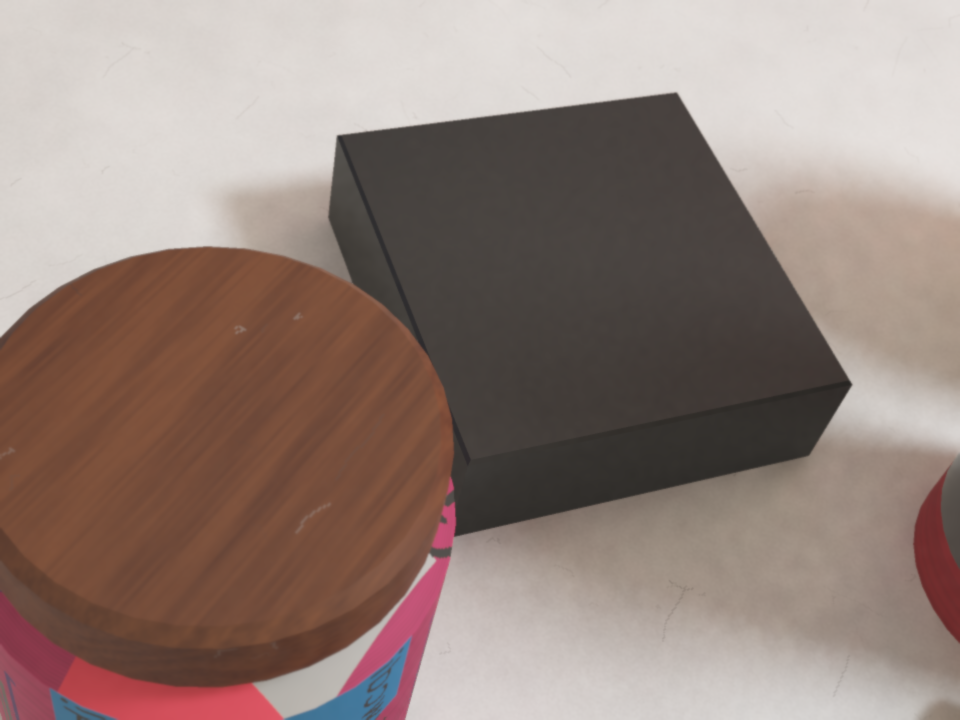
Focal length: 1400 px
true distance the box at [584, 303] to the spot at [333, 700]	13 centimeters.
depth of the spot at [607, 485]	30 centimeters.
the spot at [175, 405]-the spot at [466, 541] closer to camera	The spot at [175, 405].
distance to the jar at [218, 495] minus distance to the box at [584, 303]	-12 centimeters.
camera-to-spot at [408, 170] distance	31 centimeters.
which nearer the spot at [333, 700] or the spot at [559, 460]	The spot at [333, 700].
